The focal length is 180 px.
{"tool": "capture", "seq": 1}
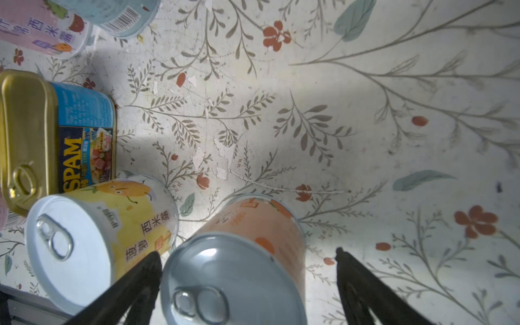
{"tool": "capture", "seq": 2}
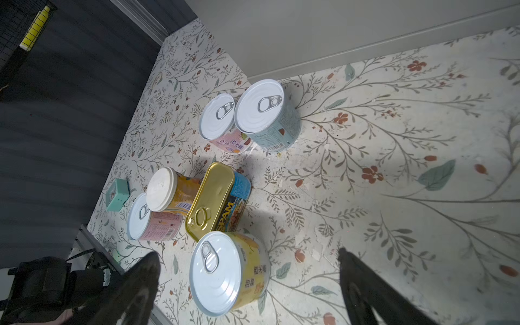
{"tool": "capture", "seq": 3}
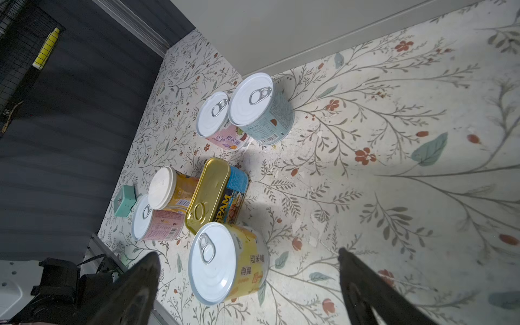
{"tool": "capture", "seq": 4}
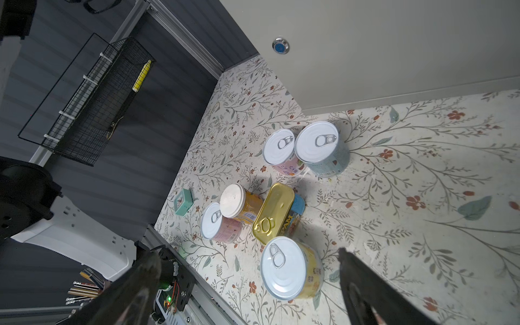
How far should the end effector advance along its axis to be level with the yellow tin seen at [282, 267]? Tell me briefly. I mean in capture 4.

Around 4.1 inches forward.

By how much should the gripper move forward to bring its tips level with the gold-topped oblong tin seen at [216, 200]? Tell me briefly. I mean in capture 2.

Something like 5.2 inches.

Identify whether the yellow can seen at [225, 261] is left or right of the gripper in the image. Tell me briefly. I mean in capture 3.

From what I can see, left.

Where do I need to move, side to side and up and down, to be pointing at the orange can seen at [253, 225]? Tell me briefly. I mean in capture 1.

0.1 inches to the right and 0.6 inches up.

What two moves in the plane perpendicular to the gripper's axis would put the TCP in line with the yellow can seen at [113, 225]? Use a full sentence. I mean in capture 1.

3.3 inches to the left and 0.1 inches up should do it.

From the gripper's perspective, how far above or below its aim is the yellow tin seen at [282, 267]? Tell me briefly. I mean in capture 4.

Should be 6.2 inches down.

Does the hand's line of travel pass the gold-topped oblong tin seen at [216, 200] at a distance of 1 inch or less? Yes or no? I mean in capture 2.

No

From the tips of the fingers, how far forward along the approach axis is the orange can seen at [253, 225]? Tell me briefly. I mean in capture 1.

About 0.3 inches.

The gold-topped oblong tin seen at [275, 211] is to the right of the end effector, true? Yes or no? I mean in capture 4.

Yes

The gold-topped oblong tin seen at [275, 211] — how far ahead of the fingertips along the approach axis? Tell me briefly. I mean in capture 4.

About 7.2 inches, forward only.

